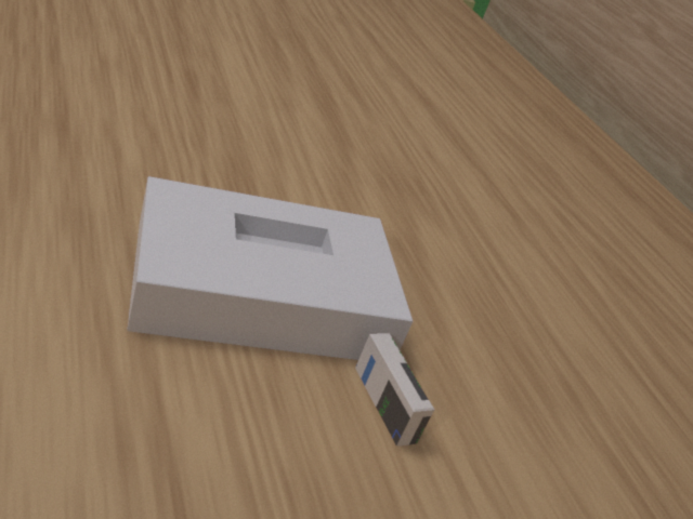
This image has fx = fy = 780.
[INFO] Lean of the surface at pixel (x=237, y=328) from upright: 0°
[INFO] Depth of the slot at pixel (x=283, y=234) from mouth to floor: 0.5 inches
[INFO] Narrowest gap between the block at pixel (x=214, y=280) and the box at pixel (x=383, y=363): 0.2 inches
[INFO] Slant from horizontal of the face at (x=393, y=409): 90°
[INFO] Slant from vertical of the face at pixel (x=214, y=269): 90°
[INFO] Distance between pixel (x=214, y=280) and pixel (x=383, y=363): 3.6 inches
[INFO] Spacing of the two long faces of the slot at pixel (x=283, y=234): 1.0 inches
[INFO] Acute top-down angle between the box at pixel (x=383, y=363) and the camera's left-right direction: 67°
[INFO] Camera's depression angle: 33°
